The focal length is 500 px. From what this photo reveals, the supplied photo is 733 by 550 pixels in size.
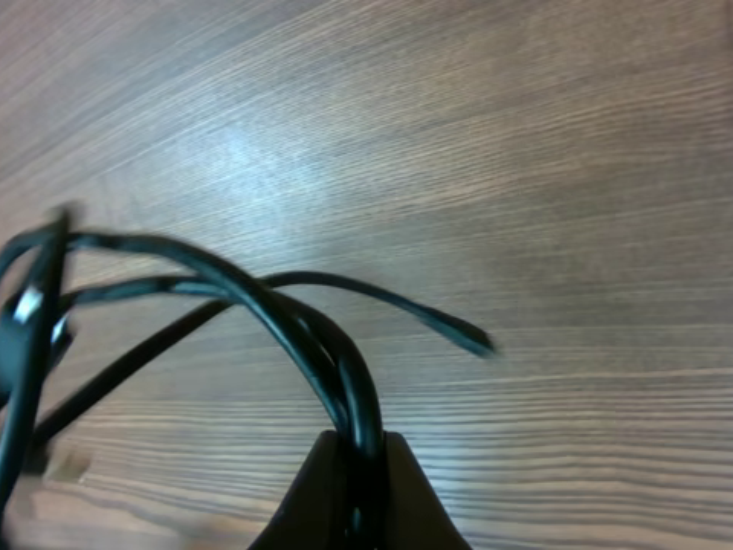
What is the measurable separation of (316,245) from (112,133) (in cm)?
23.1

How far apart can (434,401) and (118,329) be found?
32.6 cm

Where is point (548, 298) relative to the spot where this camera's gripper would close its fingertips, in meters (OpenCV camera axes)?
(0.113, -0.020, 0.211)

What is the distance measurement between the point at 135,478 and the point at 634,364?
49.3 centimetres

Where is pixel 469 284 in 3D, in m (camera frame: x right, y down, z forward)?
(0.068, 0.007, 0.326)

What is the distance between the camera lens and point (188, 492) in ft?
1.60

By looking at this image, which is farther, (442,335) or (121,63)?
(121,63)

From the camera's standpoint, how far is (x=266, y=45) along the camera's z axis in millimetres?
359

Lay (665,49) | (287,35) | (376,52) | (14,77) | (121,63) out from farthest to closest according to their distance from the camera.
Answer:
(14,77) → (121,63) → (287,35) → (376,52) → (665,49)

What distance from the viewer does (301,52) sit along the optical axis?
1.142 feet

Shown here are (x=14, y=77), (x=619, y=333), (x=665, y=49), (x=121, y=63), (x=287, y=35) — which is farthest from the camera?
(x=14, y=77)

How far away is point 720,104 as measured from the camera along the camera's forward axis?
252mm

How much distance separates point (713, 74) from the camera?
0.25m

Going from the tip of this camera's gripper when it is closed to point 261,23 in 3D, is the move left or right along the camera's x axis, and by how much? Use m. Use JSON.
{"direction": "left", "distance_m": 0.076}

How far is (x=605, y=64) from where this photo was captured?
0.27m

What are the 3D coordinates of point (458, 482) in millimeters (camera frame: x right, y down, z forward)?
(67, 149, 356)

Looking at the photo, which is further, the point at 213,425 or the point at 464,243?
the point at 213,425

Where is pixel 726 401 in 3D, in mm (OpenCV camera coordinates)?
(201, 70, 274)

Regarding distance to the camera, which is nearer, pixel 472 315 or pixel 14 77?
pixel 472 315

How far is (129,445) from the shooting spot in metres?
0.52

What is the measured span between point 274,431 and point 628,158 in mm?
335

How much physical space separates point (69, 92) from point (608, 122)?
1.506ft

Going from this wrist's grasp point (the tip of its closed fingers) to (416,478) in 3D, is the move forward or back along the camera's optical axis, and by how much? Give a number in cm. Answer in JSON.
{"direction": "back", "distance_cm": 2.3}

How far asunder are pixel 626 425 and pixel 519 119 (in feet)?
0.64

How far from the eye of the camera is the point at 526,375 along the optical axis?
32.1 centimetres

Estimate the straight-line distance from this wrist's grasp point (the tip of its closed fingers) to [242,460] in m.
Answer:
0.39

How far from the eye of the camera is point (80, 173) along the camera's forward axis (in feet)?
1.55
